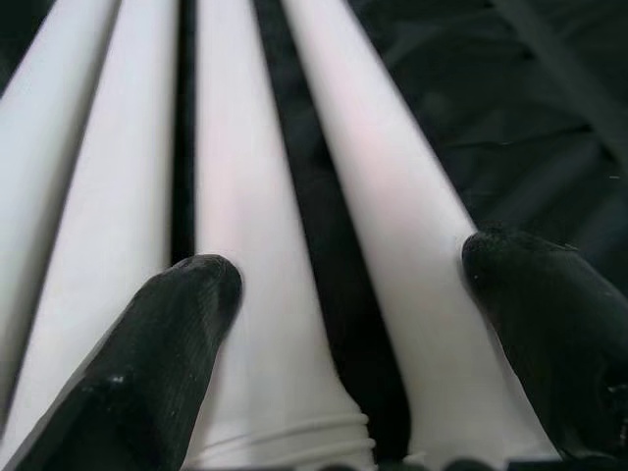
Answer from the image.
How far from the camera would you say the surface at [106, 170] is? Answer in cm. The surface at [106, 170] sits about 12.3 cm away.
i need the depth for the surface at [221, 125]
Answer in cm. Looks like 13.7 cm.
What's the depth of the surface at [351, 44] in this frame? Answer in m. 0.170 m.
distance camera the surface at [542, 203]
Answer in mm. It's about 133 mm away.
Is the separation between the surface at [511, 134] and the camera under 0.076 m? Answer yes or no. No.
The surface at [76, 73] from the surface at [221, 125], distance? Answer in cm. They're about 6.8 cm apart.
